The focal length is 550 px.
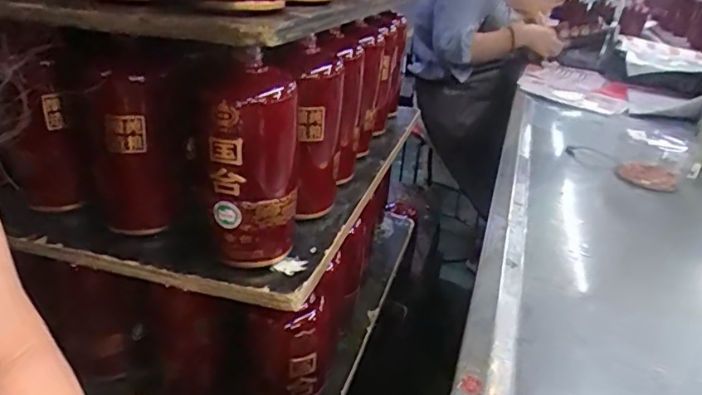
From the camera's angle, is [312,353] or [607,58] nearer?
[312,353]

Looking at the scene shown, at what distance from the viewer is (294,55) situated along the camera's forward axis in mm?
515

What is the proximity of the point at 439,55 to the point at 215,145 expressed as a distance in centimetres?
117.2

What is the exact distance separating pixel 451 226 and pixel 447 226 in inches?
0.99

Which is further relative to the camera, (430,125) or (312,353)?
(430,125)

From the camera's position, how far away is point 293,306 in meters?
0.450

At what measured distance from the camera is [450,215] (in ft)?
7.530

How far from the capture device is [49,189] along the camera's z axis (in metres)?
0.550

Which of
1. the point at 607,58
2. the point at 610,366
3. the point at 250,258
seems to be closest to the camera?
the point at 250,258

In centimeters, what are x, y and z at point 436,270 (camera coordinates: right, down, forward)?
(26.5, 22.4, 169.0)

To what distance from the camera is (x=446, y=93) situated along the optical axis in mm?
1540

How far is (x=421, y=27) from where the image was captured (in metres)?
1.510

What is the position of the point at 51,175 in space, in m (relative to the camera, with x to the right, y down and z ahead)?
(-0.299, -0.022, 0.544)

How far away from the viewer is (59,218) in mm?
605

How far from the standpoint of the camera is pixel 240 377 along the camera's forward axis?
53.0cm

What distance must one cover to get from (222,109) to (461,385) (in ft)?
0.887

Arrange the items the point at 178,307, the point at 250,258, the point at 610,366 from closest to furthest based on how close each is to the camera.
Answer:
the point at 250,258 < the point at 178,307 < the point at 610,366

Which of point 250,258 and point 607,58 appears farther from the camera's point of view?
point 607,58

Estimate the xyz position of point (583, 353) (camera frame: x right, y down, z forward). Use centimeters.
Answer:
(63.1, 42.2, 148.1)

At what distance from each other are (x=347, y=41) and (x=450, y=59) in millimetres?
899

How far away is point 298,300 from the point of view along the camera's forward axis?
0.450m

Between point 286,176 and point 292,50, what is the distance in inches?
5.29

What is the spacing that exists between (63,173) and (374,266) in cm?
49.3
